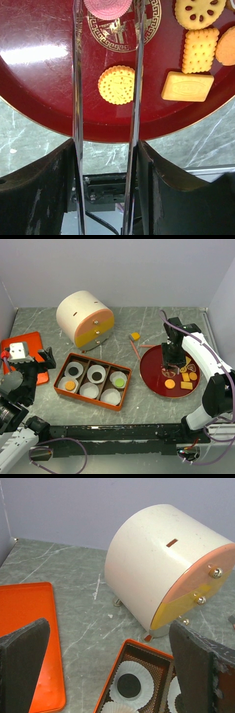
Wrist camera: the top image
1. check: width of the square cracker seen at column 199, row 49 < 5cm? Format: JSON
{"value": true}
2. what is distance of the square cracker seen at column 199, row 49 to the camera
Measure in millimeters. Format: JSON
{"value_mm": 218}
